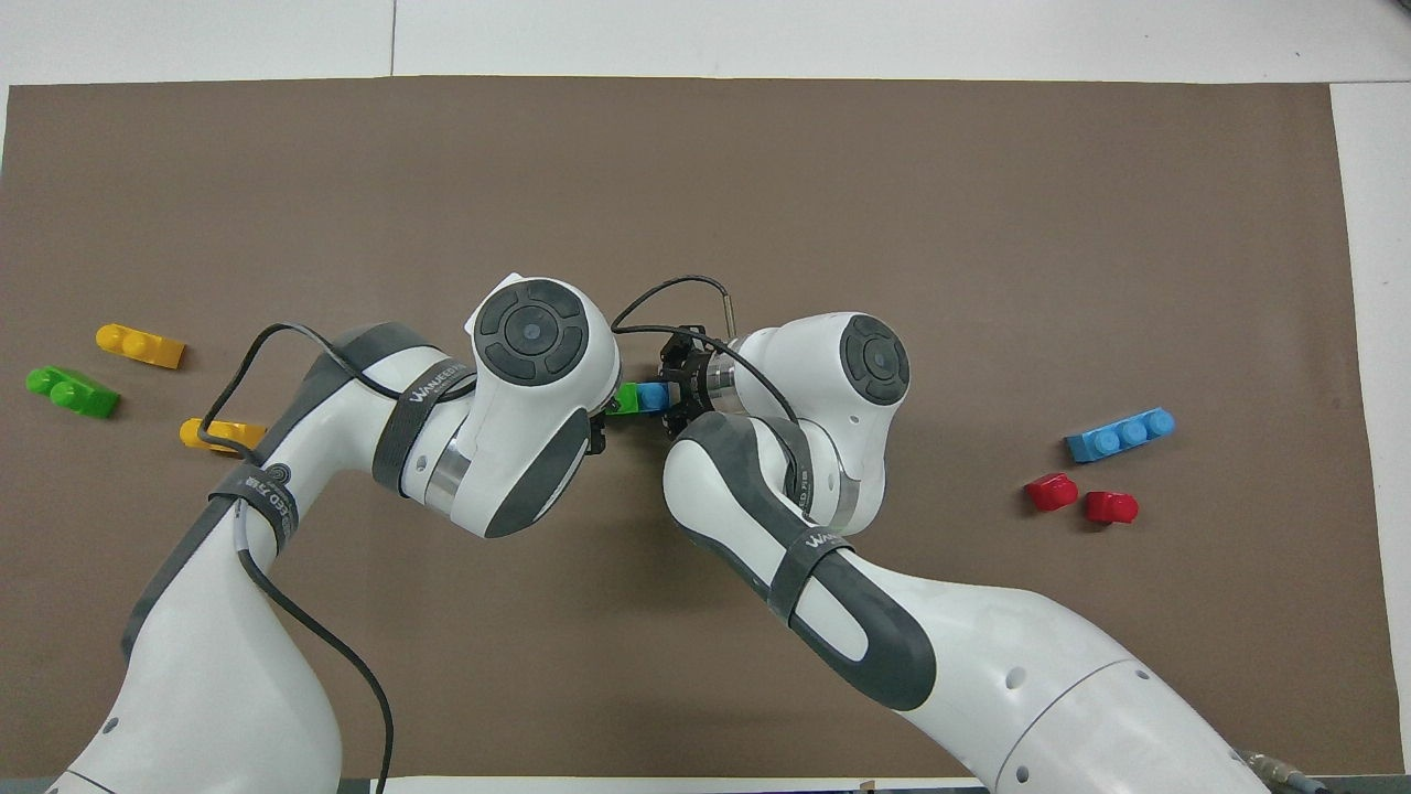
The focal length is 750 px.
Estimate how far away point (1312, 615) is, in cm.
83.2
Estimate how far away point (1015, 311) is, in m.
0.873
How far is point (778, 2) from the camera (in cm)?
91.9
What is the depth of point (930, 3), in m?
0.918
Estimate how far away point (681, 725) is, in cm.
81.6
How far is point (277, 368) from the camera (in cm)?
86.2
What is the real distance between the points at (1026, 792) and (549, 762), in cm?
57.8
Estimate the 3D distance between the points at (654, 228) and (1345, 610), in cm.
88.0
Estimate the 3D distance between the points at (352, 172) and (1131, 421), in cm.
91.8
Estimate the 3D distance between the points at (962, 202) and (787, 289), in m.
0.231
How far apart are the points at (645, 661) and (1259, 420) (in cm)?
73.8
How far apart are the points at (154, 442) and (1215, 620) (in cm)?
119.6
